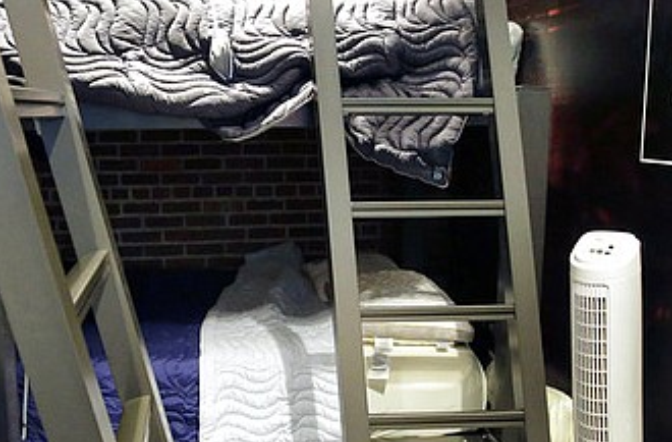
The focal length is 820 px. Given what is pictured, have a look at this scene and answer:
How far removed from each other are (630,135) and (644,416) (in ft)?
2.26

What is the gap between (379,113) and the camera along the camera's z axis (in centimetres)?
214

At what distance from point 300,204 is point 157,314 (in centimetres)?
114

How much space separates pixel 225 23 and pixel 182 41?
0.12m

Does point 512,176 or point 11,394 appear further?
point 512,176

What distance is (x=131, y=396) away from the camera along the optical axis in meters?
1.33

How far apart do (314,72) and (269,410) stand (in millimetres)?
921

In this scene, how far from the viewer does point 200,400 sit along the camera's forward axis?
7.32 ft

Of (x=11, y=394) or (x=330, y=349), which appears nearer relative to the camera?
(x=11, y=394)

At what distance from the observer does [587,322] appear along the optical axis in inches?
75.2

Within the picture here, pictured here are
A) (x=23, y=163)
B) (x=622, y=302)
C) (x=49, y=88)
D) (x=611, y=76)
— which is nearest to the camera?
(x=23, y=163)

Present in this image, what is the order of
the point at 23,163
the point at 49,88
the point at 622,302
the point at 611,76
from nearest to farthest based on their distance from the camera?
the point at 23,163
the point at 49,88
the point at 622,302
the point at 611,76

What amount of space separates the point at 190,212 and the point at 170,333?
1221 mm

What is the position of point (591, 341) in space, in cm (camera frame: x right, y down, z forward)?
(56, 27, 190)

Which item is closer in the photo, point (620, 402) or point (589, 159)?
point (620, 402)

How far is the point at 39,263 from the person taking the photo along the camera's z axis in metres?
0.84

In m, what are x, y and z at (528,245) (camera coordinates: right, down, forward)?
(0.46, 0.06, 2.06)

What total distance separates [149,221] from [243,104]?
5.21 ft

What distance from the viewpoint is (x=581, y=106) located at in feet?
7.86

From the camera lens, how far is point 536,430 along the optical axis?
198cm

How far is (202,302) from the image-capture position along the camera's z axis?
9.53 feet

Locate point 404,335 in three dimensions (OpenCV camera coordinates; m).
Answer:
(0.18, 0.32, 2.30)

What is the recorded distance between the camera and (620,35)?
217cm
